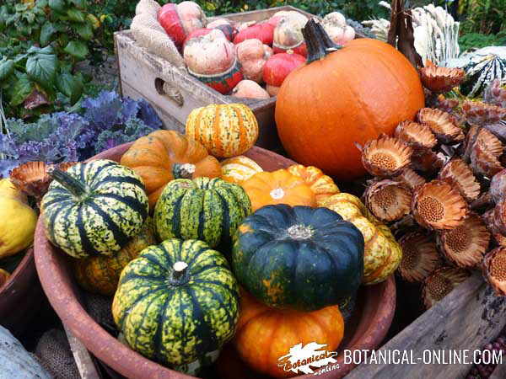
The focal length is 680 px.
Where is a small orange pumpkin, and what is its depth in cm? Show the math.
Pixel: (168, 161)
Endpoints: (121, 161), (218, 162)
Apparent size = sqrt((218 - 121)^2 + (162 - 161)^2) = 97 px
Actual size ≈ 13.5 cm
Depth = focal length * actual size / apparent size = 680 * 13.5 / 97 = 94.6 cm
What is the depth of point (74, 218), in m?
0.814
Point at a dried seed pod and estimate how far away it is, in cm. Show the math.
Pixel: (438, 205)
Endpoints: (413, 198), (466, 215)
Apparent size = sqrt((466 - 413)^2 + (215 - 198)^2) = 56 px
Actual size ≈ 7.1 cm
Depth = focal length * actual size / apparent size = 680 * 7.1 / 56 = 86.2 cm
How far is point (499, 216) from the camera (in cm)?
82.1
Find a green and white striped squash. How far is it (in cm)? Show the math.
Pixel: (178, 304)
Endpoints: (174, 238), (180, 370)
Apparent size = sqrt((180 - 174)^2 + (370 - 238)^2) = 132 px
Actual size ≈ 14.8 cm
Depth = focal length * actual size / apparent size = 680 * 14.8 / 132 = 76.2 cm
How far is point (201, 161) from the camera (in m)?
0.971
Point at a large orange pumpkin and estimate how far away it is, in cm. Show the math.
Pixel: (344, 101)
Endpoints: (288, 152), (398, 52)
Apparent size = sqrt((398 - 288)^2 + (152 - 52)^2) = 149 px
Actual size ≈ 23.0 cm
Depth = focal length * actual size / apparent size = 680 * 23.0 / 149 = 105.0 cm
